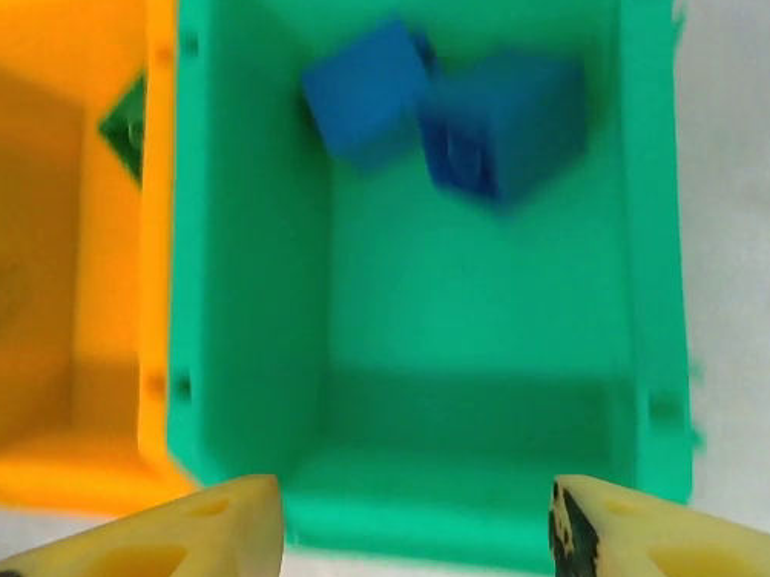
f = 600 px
Would you be wrong to say the orange bin at (46, 247) is in neither the centre nor the right of the picture?
=> no
If you guide a person facing the camera toward the blue lego at (502, 123) by clock directions, with 12 straight ahead, is it closer to 9 o'clock or 3 o'clock?
=> 9 o'clock
